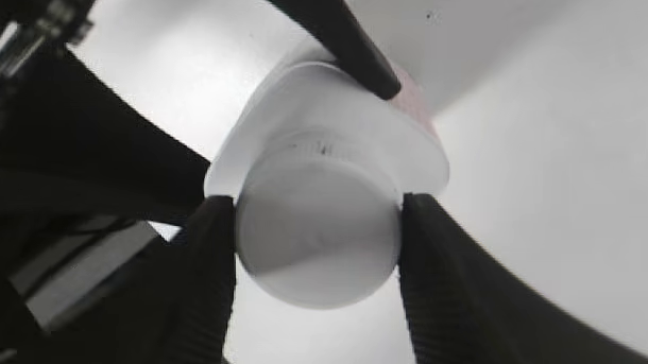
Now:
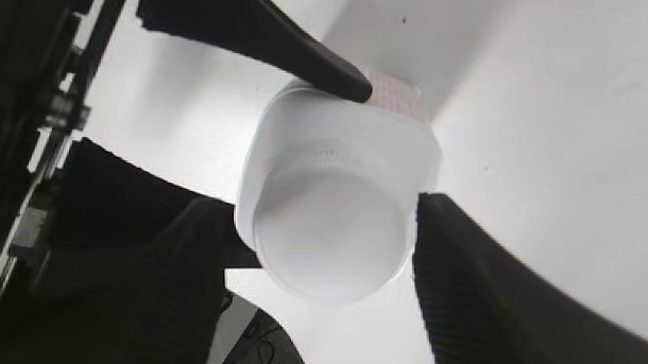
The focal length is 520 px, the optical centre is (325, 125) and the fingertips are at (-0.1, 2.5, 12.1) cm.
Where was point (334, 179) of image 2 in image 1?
[336, 176]
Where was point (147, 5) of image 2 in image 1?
out of view
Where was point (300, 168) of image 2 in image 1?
[302, 155]
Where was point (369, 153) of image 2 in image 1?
[379, 155]
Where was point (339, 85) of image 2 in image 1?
[366, 76]
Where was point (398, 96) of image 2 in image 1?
[415, 99]
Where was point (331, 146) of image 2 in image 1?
[342, 139]
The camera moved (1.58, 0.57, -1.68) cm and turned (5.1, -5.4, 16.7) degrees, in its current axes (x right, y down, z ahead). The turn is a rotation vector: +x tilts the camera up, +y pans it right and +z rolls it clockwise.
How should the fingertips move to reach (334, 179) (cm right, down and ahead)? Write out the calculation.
In image 1: (336, 176)
Lens distortion: small
Corrected for the turn = (336, 176) rotated by (-5.1, 5.4, -16.7) degrees = (406, 211)
Shift in x = 406 - 334 = 72 px
Pixels from centre = 406 - 325 = 81 px
Depth = (focal length · move right - pixels from centre · move ahead) / shift = (520 · 1.58 - 81 · (-1.68)) / 72 = (821.6 - (-136.08)) / 72 = 957.68 / 72 = 13.3 cm
Right of the camera = (x - centre x) · depth / focal length = (334 - 325) · 13.3 / 520 = 0.2 cm
Down from the camera = (y - centre y) · depth / focal length = (179 - 125) · 13.3 / 520 = 1.4 cm
Offset = (right, down, depth) - fingertips = (0.2, 1.4, 13.3) - (-0.1, 2.5, 12.1) = (0.3, -1.1, 1.2) cm
Between the fingers? no
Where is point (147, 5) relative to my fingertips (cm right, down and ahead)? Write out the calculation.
In image 1: out of view, so can't triangulate
Estimated depth ≈ 12.0 cm
Right of the camera = (x - centre x) · depth / focal length = (147 - 325) · 12.0 / 520 = -4.1 cm
Down from the camera = (y - centre y) · depth / focal length = (5 - 125) · 12.0 / 520 = -2.8 cm
Offset = (right, down, depth) - fingertips = (-4.1, -2.8, 12.0) - (-0.1, 2.5, 12.1) = (-4.0, -5.3, -0.1) cm
Between the fingers? no
